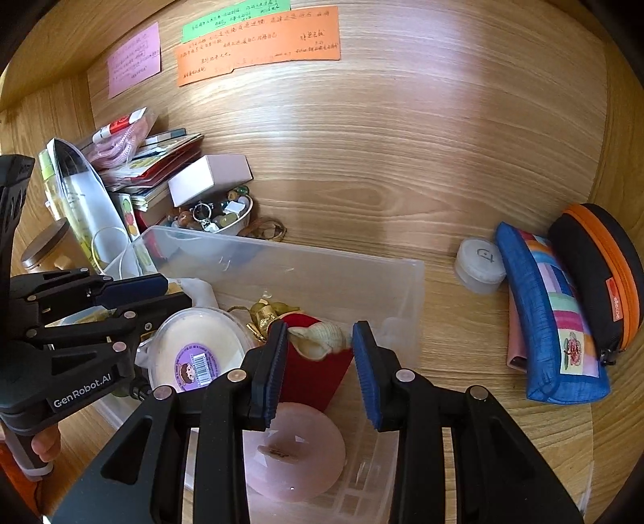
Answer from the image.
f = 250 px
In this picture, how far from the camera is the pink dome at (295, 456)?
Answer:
0.093 metres
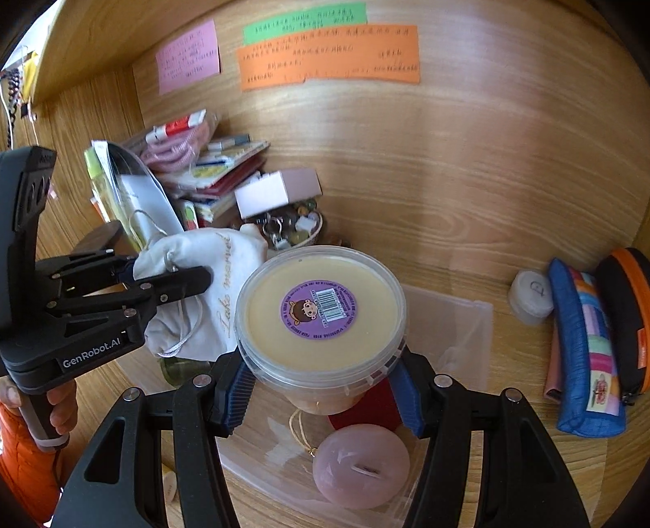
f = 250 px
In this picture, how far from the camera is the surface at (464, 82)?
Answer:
0.159 metres
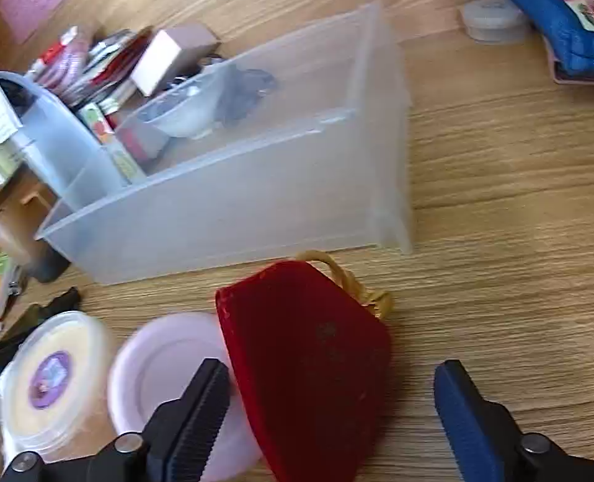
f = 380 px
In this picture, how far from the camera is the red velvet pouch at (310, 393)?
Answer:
0.097 metres
